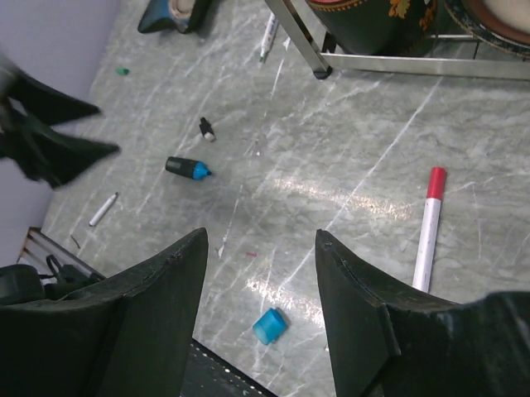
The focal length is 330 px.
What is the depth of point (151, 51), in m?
0.62
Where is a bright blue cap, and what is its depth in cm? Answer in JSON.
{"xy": [271, 326], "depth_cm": 35.2}
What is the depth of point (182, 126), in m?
0.52
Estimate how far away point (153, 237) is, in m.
0.50
